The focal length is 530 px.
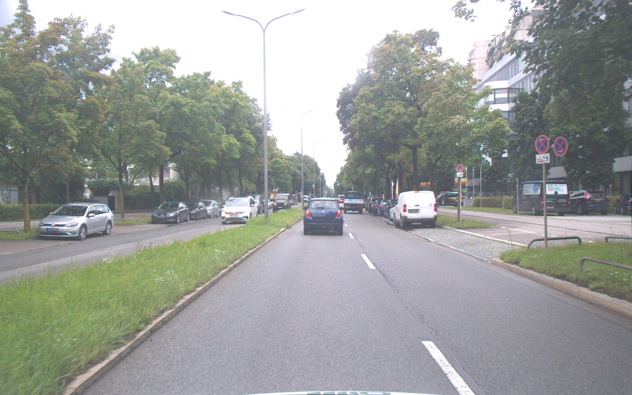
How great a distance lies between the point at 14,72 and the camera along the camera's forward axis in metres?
21.2

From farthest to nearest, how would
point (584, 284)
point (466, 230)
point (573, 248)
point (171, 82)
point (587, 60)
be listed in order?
point (171, 82)
point (466, 230)
point (573, 248)
point (587, 60)
point (584, 284)

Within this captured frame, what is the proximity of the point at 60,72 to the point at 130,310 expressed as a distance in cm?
2121

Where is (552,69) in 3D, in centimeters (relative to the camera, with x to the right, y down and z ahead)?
(469, -240, 1077)

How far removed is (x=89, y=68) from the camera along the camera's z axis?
25.5 m

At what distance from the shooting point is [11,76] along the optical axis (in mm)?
22028

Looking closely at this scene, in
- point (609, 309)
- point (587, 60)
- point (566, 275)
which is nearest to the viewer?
point (609, 309)

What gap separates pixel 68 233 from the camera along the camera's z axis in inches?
860

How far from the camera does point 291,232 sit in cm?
2395

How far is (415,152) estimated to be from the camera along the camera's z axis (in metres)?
43.3

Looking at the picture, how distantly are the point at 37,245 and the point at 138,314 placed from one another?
1601 centimetres

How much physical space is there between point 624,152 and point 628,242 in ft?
123

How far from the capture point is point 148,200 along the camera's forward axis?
191 feet

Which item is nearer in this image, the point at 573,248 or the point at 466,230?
the point at 573,248

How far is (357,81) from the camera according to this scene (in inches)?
1754

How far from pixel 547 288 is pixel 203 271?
6.00 m

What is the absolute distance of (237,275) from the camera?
1029cm

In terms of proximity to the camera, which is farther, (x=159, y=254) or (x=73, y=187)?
(x=73, y=187)

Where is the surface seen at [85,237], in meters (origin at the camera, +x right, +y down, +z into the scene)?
(-10.04, 1.75, 22.62)

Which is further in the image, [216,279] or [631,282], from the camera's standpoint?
[216,279]

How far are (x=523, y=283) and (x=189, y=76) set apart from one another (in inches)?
1410

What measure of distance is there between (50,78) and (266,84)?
9.60 meters

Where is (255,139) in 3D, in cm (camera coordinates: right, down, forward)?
(-776, -622, 6269)
